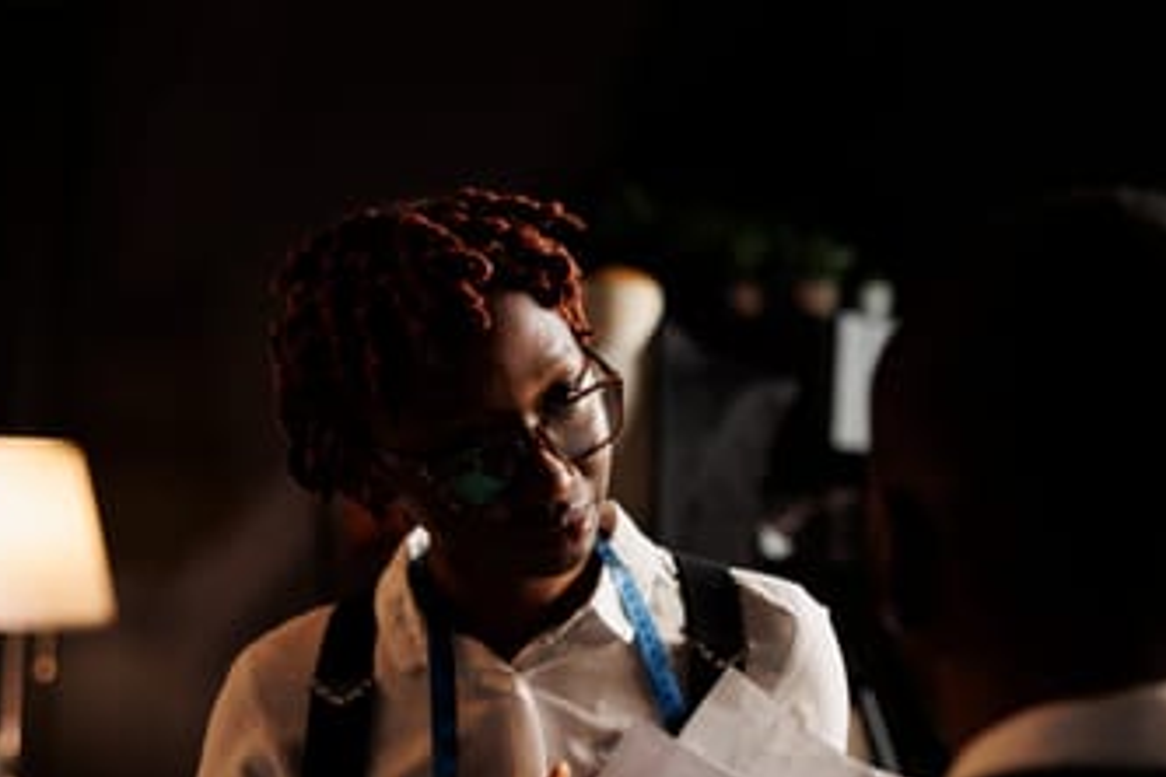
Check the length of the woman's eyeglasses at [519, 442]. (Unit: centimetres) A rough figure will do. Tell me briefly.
13 centimetres end to end.
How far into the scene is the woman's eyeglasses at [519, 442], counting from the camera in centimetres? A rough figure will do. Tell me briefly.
Depth: 175 centimetres.
